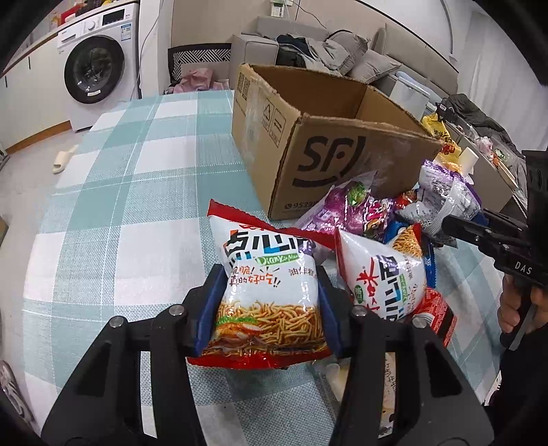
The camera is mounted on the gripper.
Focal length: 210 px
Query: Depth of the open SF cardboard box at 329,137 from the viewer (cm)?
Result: 14.7cm
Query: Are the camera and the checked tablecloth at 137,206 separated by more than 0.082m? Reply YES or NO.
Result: YES
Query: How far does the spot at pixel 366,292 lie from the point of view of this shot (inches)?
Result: 4.8in
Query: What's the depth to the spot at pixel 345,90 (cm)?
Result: 29.0cm
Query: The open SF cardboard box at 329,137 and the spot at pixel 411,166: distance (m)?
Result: 0.140m
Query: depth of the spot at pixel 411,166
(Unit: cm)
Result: 20.7cm
